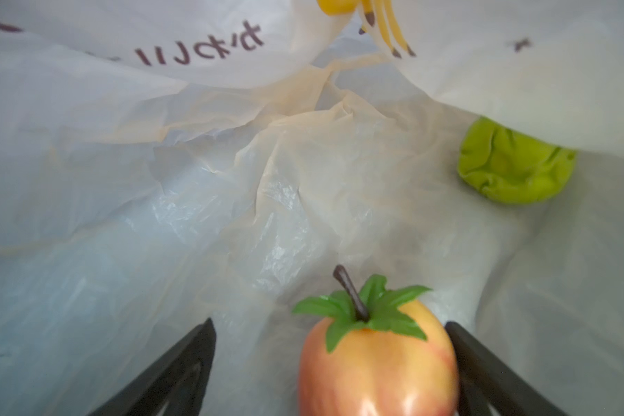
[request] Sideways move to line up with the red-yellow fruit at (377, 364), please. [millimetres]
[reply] 18 to the right
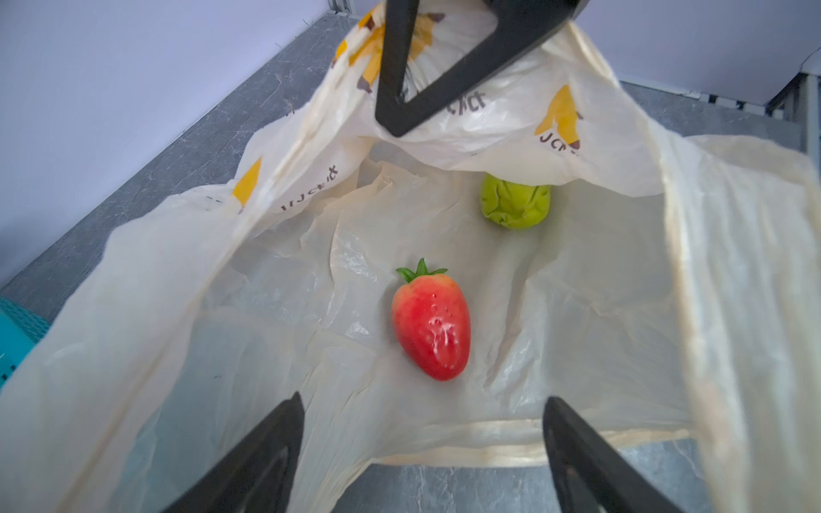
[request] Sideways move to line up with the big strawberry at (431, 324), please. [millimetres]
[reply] 14 to the right
